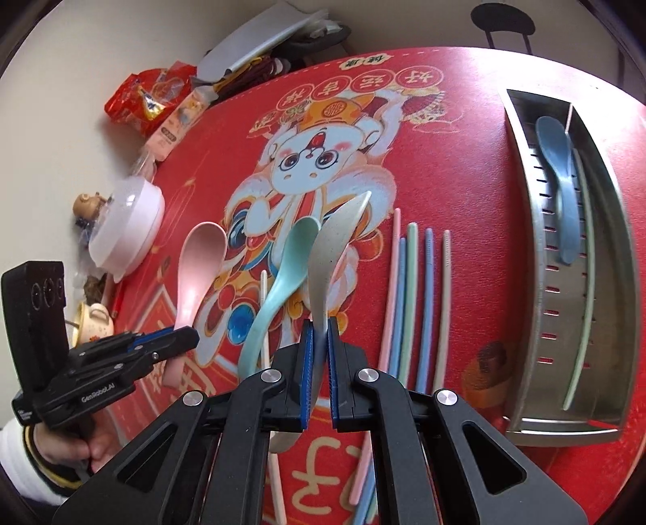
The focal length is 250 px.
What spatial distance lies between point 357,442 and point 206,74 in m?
1.04

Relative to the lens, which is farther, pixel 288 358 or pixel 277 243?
pixel 277 243

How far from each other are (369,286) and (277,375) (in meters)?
0.12

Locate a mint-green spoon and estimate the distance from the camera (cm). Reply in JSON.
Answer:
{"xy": [283, 279], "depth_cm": 20.2}

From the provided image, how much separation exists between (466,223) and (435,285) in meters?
0.06

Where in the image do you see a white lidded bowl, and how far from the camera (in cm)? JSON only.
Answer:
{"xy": [125, 226], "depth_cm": 32.5}

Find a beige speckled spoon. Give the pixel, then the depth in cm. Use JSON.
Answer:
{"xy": [331, 246], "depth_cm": 10.6}

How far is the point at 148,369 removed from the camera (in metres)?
0.14

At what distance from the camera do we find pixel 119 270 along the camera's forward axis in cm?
35.5

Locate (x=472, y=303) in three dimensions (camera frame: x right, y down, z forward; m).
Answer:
(0.101, 0.023, 0.141)

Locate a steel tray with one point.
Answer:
(533,226)

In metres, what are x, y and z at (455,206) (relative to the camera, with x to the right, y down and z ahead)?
(0.107, -0.048, 0.170)

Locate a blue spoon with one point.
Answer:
[559, 186]

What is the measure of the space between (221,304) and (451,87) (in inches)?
14.96

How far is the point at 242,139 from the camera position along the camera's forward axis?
37.7 centimetres

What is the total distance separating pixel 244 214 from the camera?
0.28 metres

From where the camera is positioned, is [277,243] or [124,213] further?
[124,213]

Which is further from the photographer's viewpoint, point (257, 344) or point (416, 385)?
point (257, 344)

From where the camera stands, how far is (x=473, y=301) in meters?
0.14

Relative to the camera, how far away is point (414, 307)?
155 millimetres

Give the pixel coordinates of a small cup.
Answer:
[93, 323]

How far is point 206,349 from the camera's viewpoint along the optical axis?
22.9cm

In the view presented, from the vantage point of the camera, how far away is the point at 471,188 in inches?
6.62
